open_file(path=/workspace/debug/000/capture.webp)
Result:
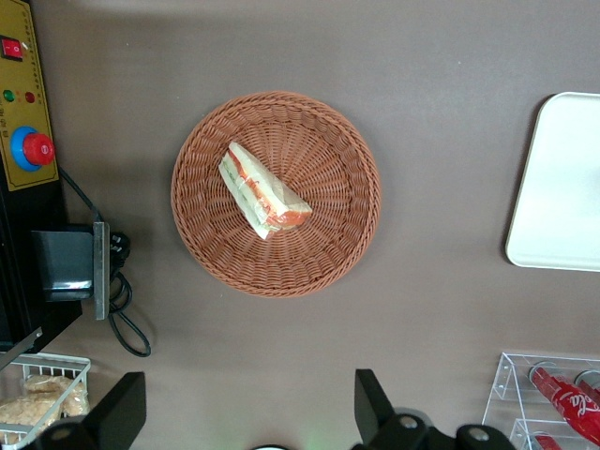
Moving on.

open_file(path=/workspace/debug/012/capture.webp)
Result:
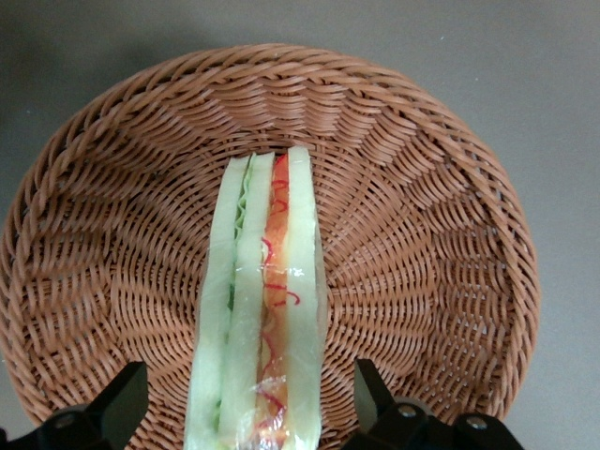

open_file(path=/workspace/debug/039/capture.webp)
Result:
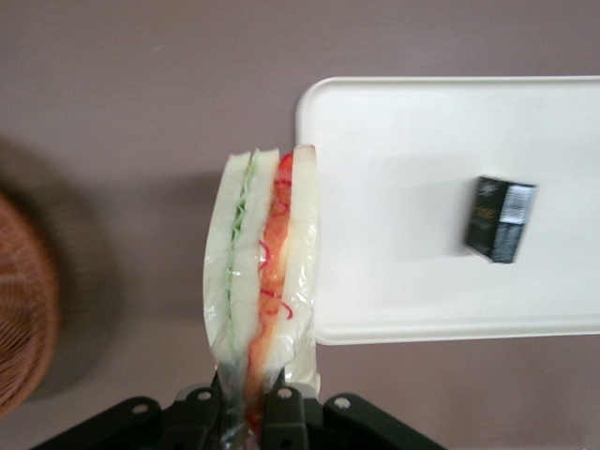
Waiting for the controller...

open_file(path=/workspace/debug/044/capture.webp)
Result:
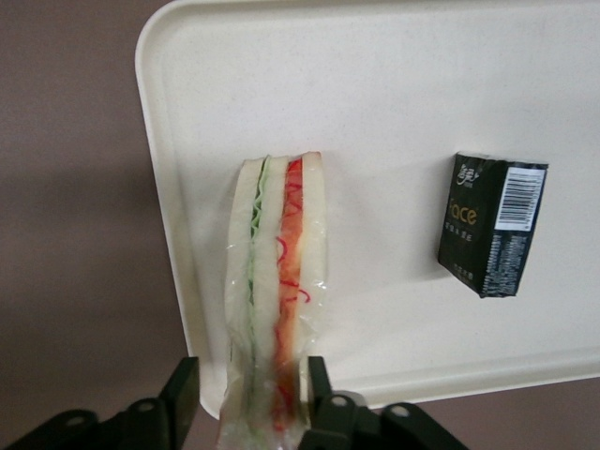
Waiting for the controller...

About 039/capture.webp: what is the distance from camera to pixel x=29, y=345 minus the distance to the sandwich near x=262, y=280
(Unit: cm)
Approximately 21.6 centimetres.
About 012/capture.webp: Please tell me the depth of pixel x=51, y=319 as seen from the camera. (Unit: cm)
Looks like 20.9 centimetres.
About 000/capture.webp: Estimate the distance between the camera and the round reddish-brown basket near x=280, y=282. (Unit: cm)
Roughly 56.4 centimetres.
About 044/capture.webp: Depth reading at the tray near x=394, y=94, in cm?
Somewhere near 22.0 centimetres.
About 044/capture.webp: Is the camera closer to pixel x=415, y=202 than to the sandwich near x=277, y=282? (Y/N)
N
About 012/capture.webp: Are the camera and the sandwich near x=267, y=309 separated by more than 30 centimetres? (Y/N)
N
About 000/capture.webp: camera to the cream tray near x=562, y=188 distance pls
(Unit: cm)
55.6 centimetres, roughly.
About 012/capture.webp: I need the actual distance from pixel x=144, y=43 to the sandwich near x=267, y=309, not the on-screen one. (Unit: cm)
Looks like 17.9 centimetres.
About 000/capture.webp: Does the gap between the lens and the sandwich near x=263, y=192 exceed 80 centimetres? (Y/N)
N
